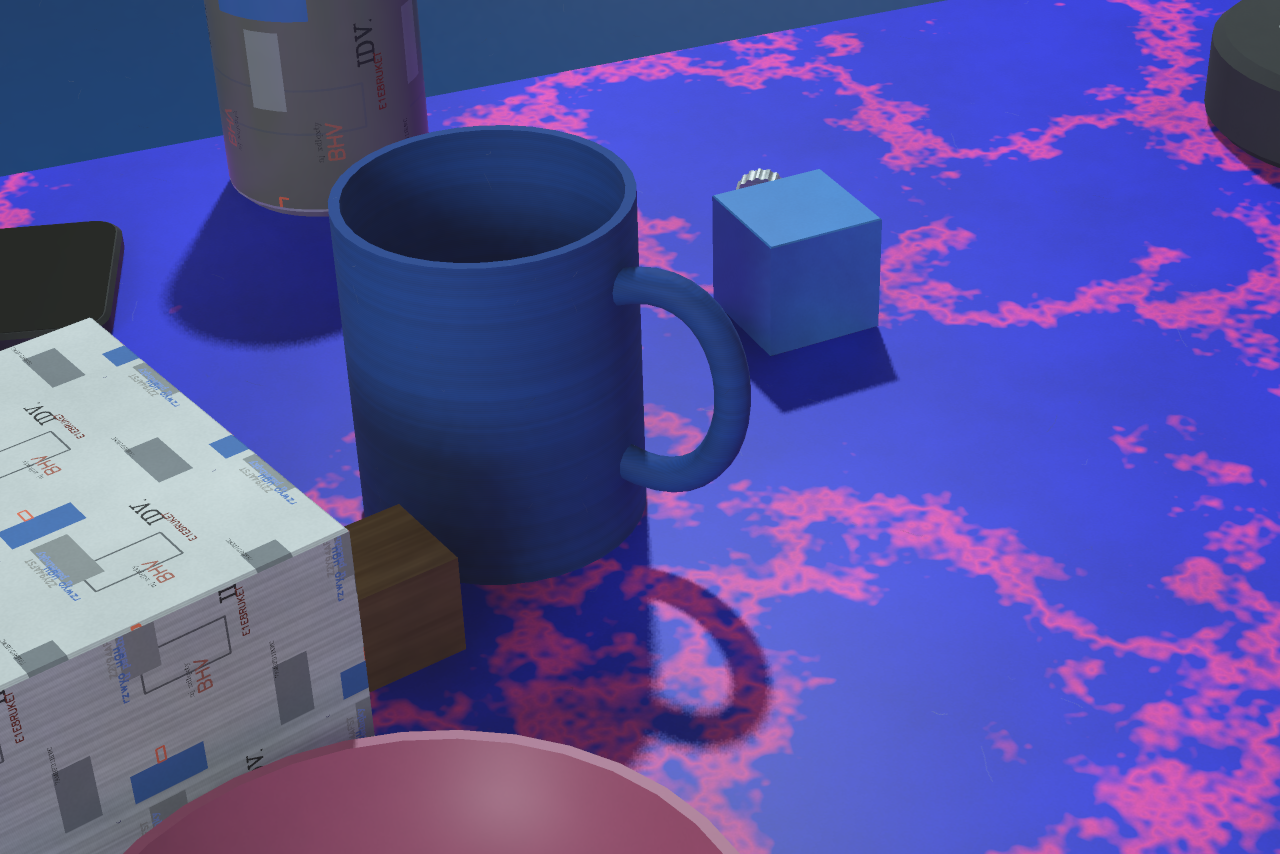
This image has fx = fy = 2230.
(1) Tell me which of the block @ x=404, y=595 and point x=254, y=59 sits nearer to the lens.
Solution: The block @ x=404, y=595
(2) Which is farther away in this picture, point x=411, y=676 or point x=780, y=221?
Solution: Point x=780, y=221
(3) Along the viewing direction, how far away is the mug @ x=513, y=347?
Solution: Approximately 57.3 centimeters
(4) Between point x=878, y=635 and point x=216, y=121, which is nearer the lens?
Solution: Point x=878, y=635
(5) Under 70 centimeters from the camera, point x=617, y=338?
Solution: Yes
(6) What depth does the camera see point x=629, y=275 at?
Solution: Approximately 58.2 centimeters
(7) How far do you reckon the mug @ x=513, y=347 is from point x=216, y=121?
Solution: Approximately 219.6 centimeters
